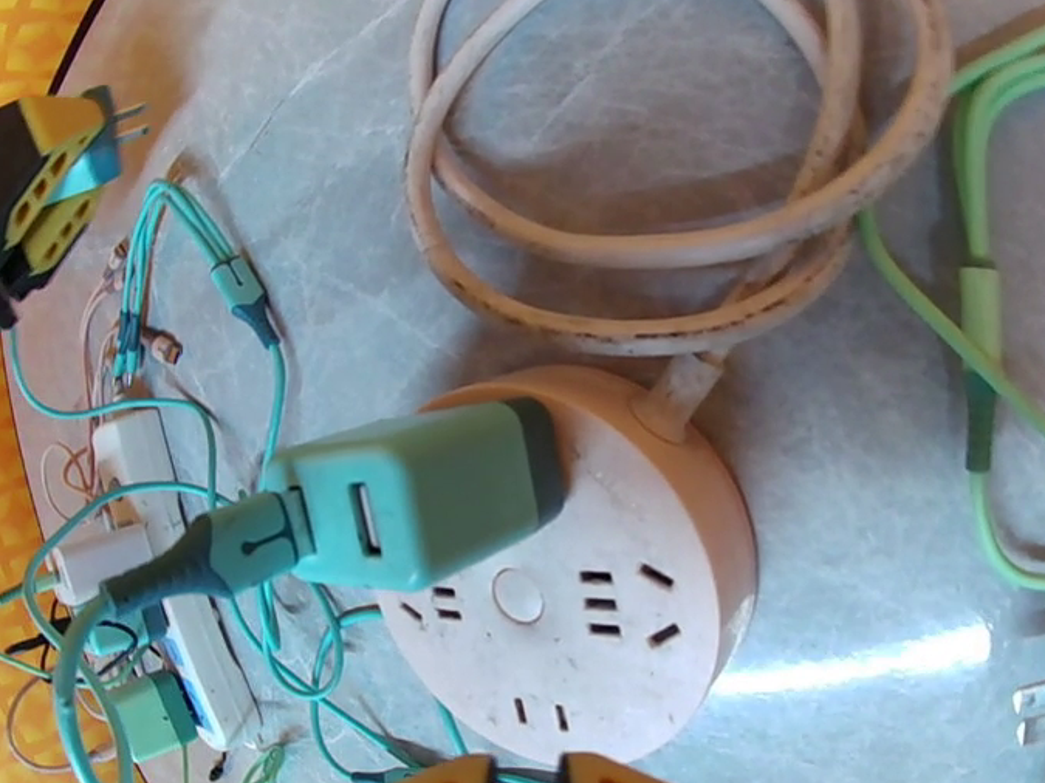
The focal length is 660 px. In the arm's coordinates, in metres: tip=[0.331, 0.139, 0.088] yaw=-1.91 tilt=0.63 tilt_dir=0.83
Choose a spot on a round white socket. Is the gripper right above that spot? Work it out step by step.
Round white socket: pixel (589, 638)
Going straight down, the gripper lands at: (667, 618)
Gap right in the image ≈ -0.018 m
Gap up in the image ≈ -0.010 m
Image right, in the arm's axes = (cos(yaw), sin(yaw)) = (cos(-1.91), sin(-1.91)) = (-0.333, -0.943)
Image up, in the arm's axes = (-sin(yaw), cos(yaw)) = (0.943, -0.333)
Move = gap right × image right + gap up × image up = -0.018 × (-0.333, -0.943) + (-0.010) × (0.943, -0.333) = (-0.003, 0.020) m
Goal = tip + move = (0.331, 0.139) + (-0.003, 0.020) = (0.328, 0.159) m
Length of the move = √((-0.003)² + 0.020²) = 0.02022 m
Lined up (within 0.02 m)? 0.02022 ≥ 0.02, so no
